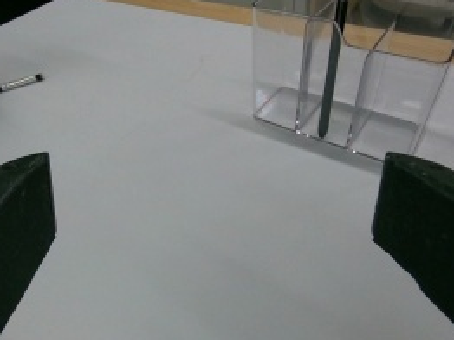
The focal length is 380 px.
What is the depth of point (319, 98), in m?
0.278
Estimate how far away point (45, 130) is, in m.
0.356
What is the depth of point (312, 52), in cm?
25.9
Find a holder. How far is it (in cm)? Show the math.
Location: (406, 26)
Edges: (253, 60), (442, 80)
Size in pixels = sqrt((442 - 253)**2 + (80 - 60)**2) = 190 px
True size ~ 12.5 cm
Depth = focal length * true size / size in pixels = 380 * 12.5 / 190 = 25.0 cm
